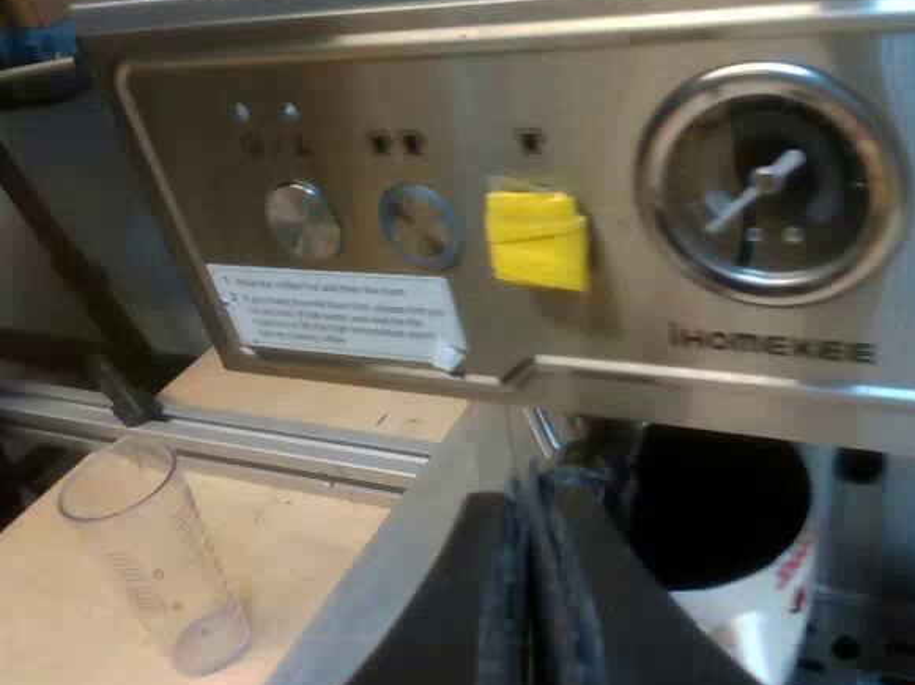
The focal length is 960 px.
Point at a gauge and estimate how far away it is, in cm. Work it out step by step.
Position in the image: (772, 191)
Endpoints: (641, 183), (900, 183)
Apparent size = 900 - 641 = 259 px
True size ≈ 4.4 cm
Depth = focal length * true size / apparent size = 960 * 4.4 / 259 = 16.3 cm
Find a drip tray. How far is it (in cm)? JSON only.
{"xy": [873, 663], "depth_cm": 35.2}
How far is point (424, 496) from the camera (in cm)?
48.0
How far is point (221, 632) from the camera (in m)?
0.47
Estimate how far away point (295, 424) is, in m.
0.63
